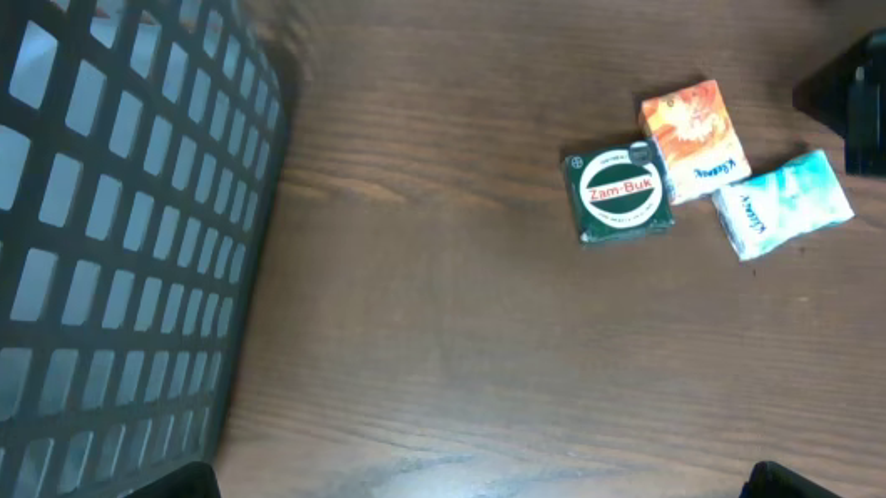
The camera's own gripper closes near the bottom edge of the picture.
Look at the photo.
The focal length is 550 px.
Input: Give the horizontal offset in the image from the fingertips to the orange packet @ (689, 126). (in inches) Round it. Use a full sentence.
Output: For the fingers to line up with the orange packet @ (689, 126), the hand should shift 6 inches to the right.
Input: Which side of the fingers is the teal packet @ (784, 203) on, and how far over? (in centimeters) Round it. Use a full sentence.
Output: The off-center distance of the teal packet @ (784, 203) from the gripper centerline is 20 centimeters to the right.
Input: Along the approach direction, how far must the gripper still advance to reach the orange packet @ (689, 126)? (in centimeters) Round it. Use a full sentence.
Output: The forward distance from the fingertips along the gripper's pointing direction to the orange packet @ (689, 126) is 32 centimeters.
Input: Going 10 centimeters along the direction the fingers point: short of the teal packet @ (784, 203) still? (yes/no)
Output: yes
